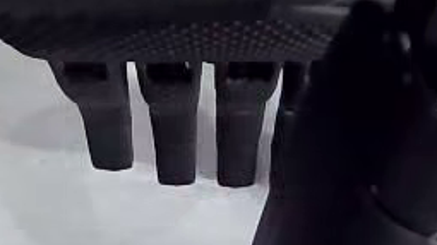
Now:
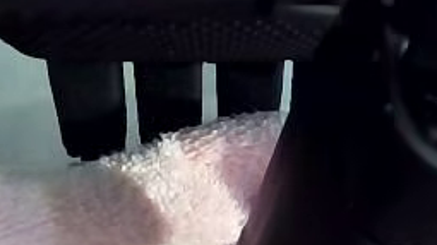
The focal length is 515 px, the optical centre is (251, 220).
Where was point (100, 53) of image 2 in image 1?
on the gripper
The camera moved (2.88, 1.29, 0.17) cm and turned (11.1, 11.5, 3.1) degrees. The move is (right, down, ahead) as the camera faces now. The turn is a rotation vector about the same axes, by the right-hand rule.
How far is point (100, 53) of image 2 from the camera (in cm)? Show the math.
In image 1: it moves with the camera, so can't triangulate
Estimated depth ≈ 7.8 cm
